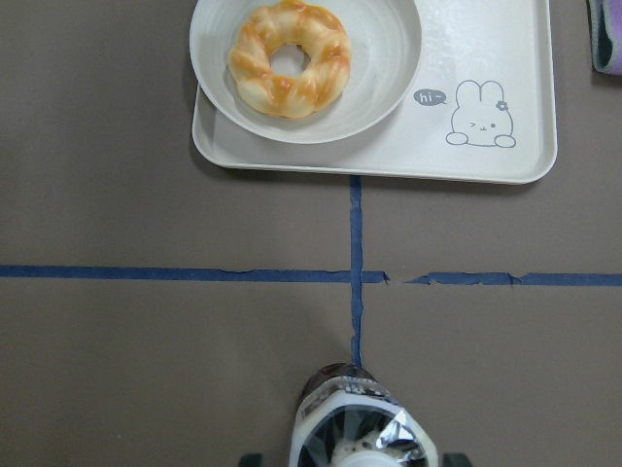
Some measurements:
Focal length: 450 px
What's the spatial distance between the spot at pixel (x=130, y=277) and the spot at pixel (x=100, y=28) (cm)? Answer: 23.8
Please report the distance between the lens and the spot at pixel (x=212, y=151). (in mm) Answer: 388
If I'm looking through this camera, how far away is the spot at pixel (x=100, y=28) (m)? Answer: 0.419
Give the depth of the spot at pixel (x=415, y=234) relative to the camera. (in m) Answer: 0.374
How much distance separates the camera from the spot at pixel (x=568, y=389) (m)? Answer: 0.349
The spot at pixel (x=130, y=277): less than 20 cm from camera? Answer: no
